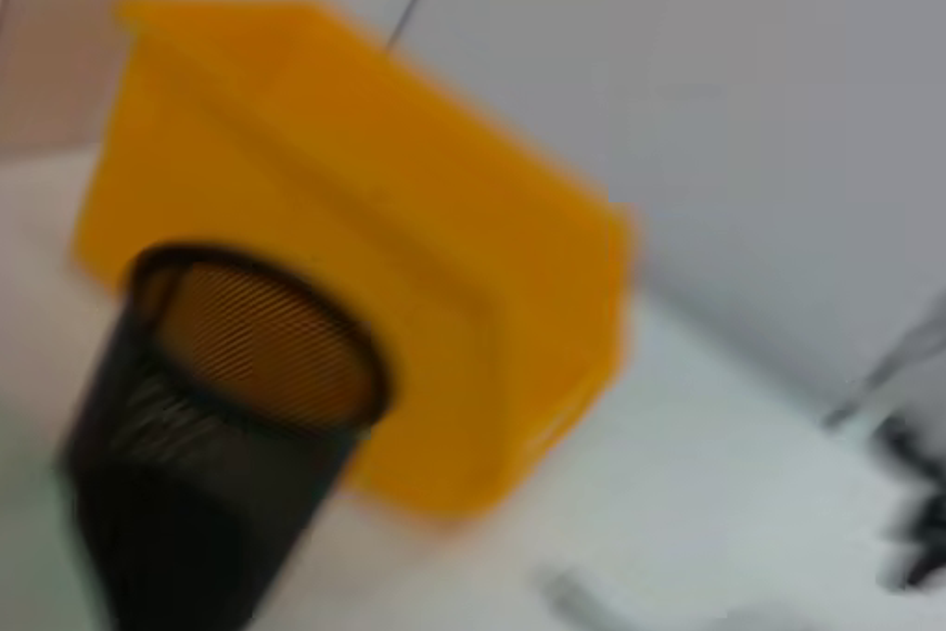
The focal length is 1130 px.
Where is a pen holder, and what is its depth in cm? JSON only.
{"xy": [221, 448], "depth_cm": 30.5}
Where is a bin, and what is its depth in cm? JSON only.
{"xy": [388, 281], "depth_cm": 40.4}
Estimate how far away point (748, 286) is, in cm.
78.0
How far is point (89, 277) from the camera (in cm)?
49.4
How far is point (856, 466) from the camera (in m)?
0.760
